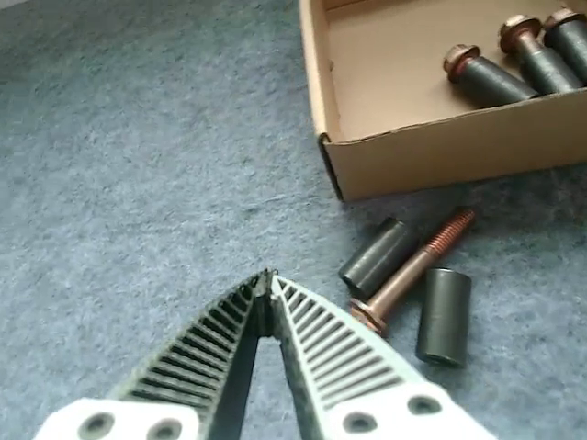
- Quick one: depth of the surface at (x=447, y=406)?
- 0.075 m.
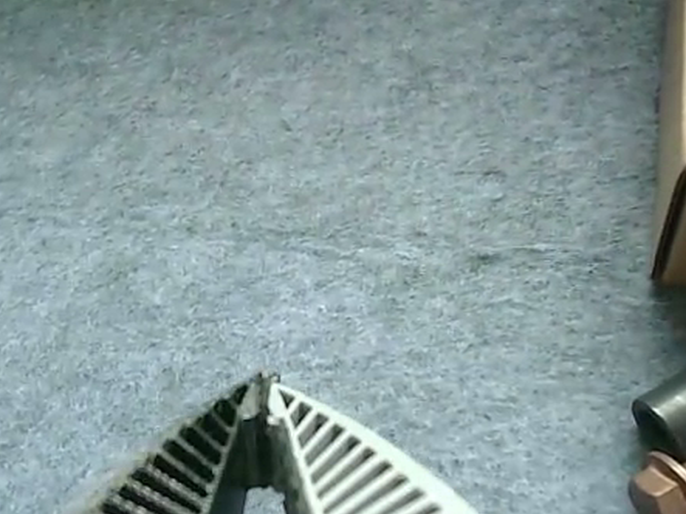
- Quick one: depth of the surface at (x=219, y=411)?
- 0.121 m.
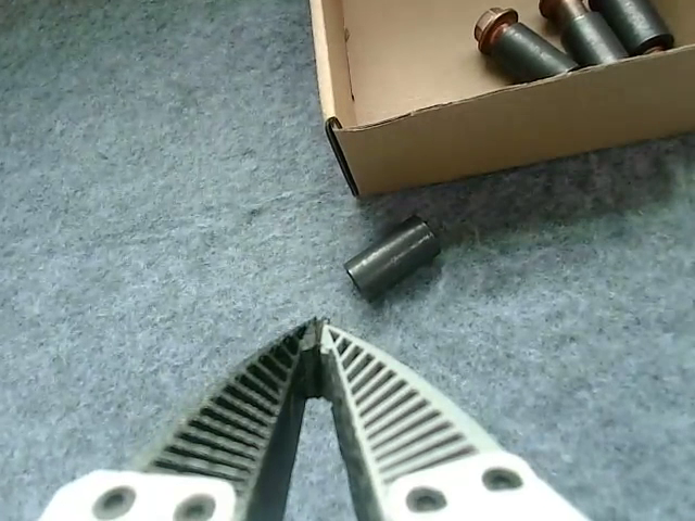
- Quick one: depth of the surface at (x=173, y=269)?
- 0.220 m.
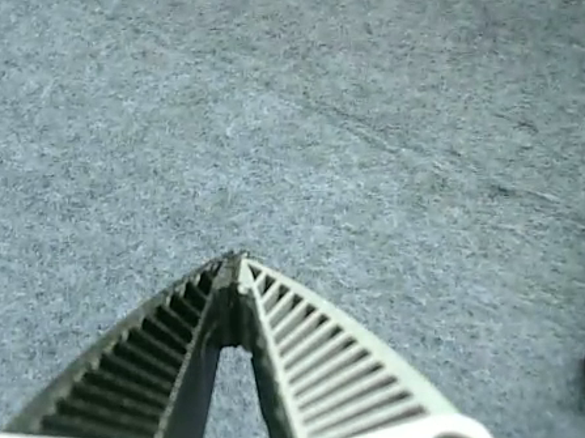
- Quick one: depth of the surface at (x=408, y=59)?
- 0.265 m.
